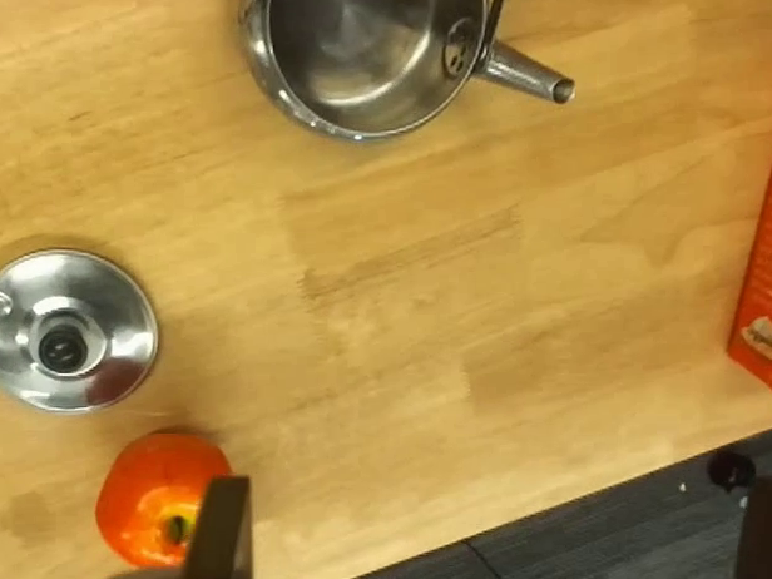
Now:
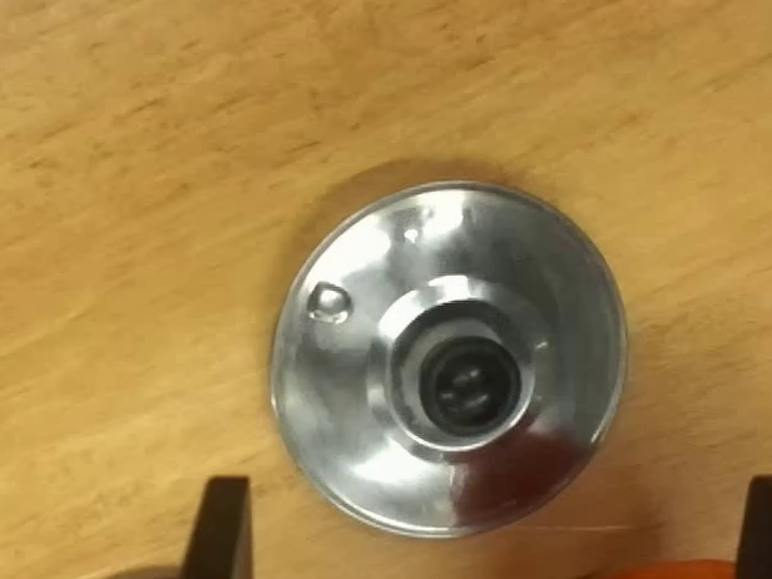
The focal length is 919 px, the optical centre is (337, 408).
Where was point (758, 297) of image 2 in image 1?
[231, 308]
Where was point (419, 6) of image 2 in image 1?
[46, 164]
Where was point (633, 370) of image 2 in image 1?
[167, 339]
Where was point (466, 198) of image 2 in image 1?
[69, 258]
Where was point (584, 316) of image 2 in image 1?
[133, 316]
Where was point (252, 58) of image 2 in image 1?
out of view
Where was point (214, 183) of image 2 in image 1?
out of view
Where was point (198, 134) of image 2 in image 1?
out of view
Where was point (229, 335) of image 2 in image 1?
out of view
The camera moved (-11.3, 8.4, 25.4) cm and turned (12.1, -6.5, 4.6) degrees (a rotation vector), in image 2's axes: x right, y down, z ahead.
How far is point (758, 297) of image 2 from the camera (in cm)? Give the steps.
Match in image 1: (231, 308)
Lens distortion: small
Corrected for the turn = (231, 308) rotated by (-12.1, 6.5, -4.6) degrees = (336, 507)
Disparity in x = 336 - 758 = -422 px
Pixels from centre = 336 - 337 = -1 px
Depth = (focal length * move right - pixels from centre * move ahead) / disparity = (919 * (-11.3) - (-1) * 25.4) / (-422) = (-10384.7 - (-25.4)) / (-422) = -10359.3 / (-422) = 24.5 cm
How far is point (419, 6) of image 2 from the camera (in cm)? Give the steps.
Match in image 1: (46, 164)
Lens distortion: small
Corrected for the turn = (46, 164) rotated by (-12.1, 6.5, -4.6) degrees = (154, 386)
Disparity in y = 386 - 6 = 380 px
Pixels from centre = 386 - 408 = -22 px
Depth = (focal length * move down - pixels from centre * move ahead) / disparity = (919 * 8.4 - (-22) * 25.4) / 380 = (7719.6 - (-558.8)) / 380 = 8278.4 / 380 = 21.8 cm
